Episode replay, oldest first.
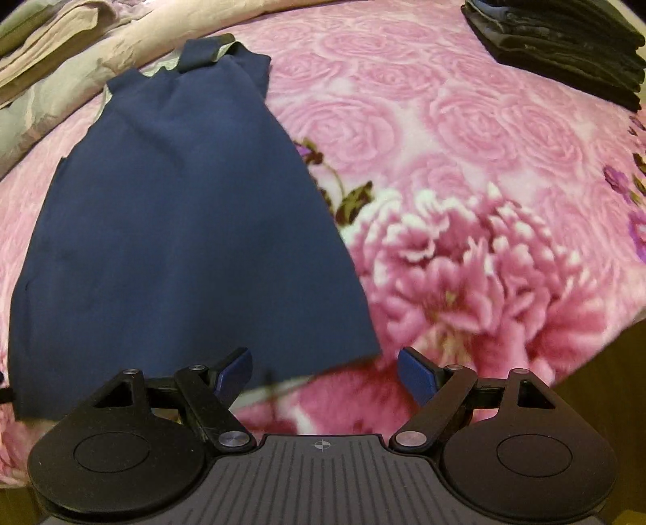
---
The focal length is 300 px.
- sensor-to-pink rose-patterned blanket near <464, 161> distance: 24cm
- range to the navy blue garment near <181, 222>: 24cm
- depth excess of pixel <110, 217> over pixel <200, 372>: 18cm
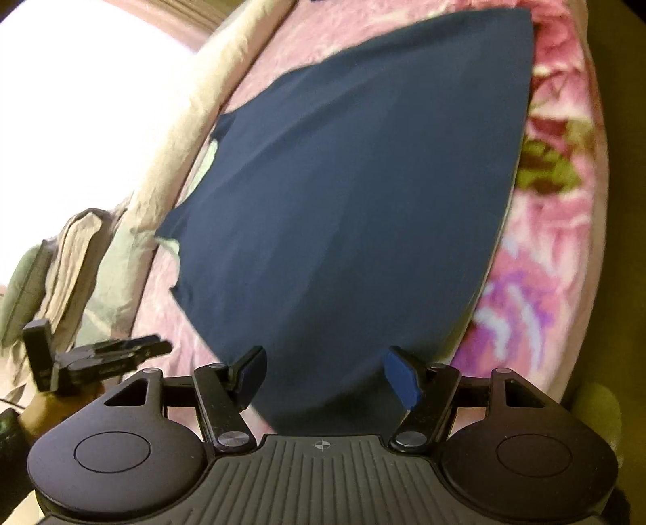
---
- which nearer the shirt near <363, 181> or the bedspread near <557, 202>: the bedspread
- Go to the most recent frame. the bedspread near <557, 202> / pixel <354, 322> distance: 14cm
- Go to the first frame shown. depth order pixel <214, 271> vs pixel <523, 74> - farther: pixel <523, 74>
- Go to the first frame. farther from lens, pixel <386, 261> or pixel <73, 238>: pixel <73, 238>
